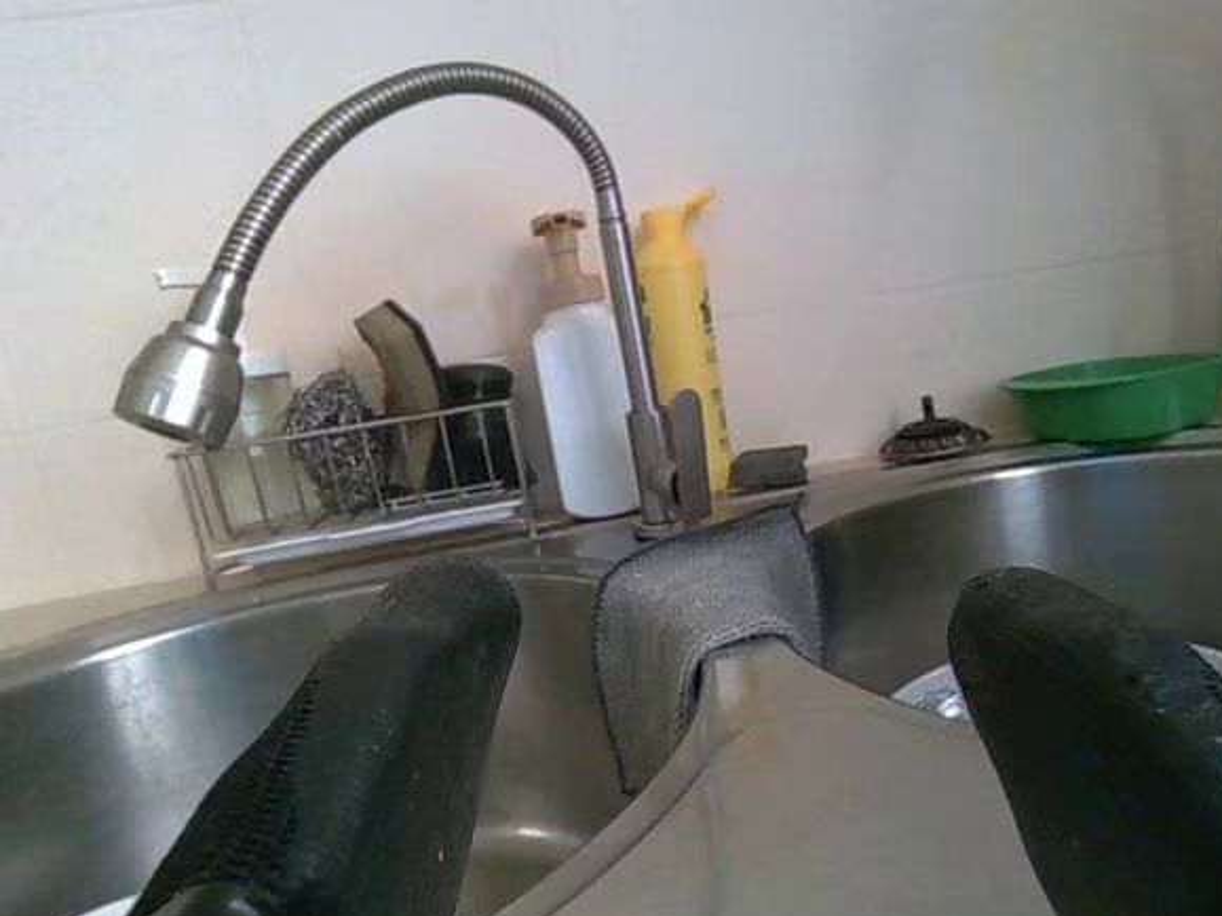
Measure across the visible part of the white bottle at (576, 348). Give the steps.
True span ≈ 19.5 cm
Edge pixels: (552, 213), (606, 516)
Apparent span = √((606 - 552)² + (516 - 213)²) = 308 px
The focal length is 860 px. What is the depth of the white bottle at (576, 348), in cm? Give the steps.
Distance from the camera = focal length · true span / apparent span = 860 · 19.5 / 308 = 54.4 cm
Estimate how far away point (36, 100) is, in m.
0.53
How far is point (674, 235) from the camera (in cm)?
56.0
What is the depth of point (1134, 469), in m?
0.52
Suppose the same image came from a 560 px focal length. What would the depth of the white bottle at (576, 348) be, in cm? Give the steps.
Distance from the camera = focal length · true span / apparent span = 560 · 19.5 / 308 = 35.5 cm
